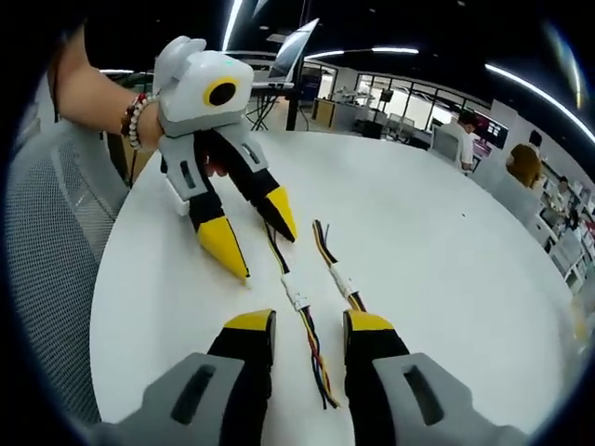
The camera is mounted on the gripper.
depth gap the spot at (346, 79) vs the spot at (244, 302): 4.889 meters
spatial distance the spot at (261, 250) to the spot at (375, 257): 0.115 meters
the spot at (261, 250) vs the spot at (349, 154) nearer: The spot at (261, 250)
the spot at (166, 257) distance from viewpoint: 0.150 meters
